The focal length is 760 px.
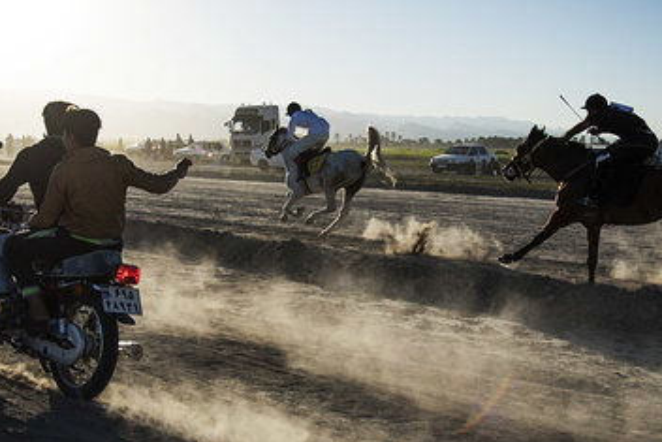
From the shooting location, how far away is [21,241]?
209 inches

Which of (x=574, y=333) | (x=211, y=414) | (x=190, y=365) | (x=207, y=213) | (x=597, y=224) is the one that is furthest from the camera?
(x=207, y=213)

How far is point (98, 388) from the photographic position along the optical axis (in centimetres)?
512

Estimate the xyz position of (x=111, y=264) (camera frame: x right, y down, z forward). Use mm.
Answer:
(-1519, 301, 5189)

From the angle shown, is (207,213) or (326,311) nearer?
(326,311)

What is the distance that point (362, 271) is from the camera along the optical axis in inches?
425

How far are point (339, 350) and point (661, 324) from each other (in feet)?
12.3

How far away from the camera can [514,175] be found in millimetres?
11733

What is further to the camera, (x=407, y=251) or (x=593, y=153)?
(x=407, y=251)

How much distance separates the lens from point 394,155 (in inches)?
2923

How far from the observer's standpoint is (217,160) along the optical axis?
44.8m

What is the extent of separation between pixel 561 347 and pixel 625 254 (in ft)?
23.2

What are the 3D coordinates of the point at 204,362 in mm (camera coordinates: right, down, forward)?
(-1071, 1188, 6321)

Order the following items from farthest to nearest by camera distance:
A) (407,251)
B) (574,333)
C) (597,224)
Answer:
(407,251), (597,224), (574,333)

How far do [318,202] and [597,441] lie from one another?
19698 mm

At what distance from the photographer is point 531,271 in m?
11.1

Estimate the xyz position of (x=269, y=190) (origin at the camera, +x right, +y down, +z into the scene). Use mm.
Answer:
(-2365, -1147, 29110)

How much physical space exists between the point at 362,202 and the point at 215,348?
18.1 m

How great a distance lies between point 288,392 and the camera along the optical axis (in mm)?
5614

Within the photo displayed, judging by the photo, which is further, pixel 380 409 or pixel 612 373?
pixel 612 373

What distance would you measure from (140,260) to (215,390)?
676cm

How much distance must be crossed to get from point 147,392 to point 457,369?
2.60 meters

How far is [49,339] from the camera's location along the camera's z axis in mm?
5350
